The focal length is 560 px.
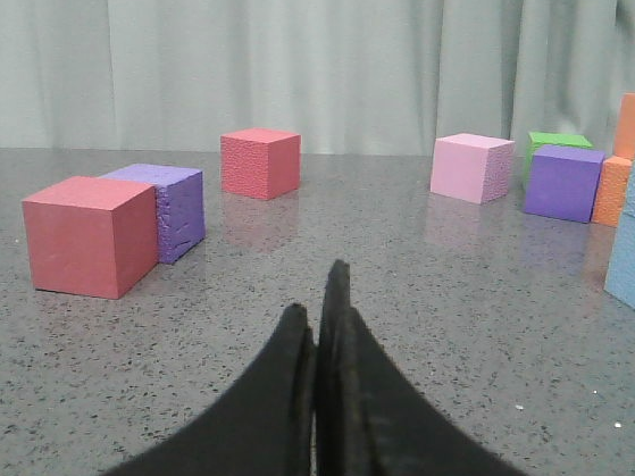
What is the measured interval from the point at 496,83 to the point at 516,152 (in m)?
0.106

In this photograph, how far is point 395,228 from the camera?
0.501 m

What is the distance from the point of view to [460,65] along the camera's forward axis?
0.747 meters

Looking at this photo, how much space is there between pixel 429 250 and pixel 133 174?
9.45 inches

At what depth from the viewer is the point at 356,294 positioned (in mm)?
376

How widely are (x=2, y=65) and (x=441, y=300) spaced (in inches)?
25.99

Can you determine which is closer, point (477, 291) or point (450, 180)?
point (477, 291)

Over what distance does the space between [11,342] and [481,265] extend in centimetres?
31.8

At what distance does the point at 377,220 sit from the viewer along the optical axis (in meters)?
0.520

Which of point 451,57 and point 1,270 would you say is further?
point 451,57

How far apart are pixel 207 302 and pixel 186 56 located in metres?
0.479

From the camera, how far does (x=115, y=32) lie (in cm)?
72.0

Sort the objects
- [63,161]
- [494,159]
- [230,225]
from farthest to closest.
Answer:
[63,161], [494,159], [230,225]

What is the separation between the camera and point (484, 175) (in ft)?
1.861

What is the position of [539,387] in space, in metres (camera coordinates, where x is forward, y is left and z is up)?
(0.286, -0.112, -0.076)

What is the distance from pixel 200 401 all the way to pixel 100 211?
0.460 feet

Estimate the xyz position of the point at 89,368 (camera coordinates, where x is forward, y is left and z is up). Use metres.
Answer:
(0.291, 0.117, -0.067)

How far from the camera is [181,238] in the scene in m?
0.424

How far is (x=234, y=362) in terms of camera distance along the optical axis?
11.77 inches

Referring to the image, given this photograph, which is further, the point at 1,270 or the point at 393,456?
the point at 1,270

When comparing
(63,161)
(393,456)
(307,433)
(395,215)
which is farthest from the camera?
(63,161)

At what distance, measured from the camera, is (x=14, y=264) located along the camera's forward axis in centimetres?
40.9

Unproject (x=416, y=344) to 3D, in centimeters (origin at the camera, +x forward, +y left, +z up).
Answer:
(32.0, -5.7, -6.1)
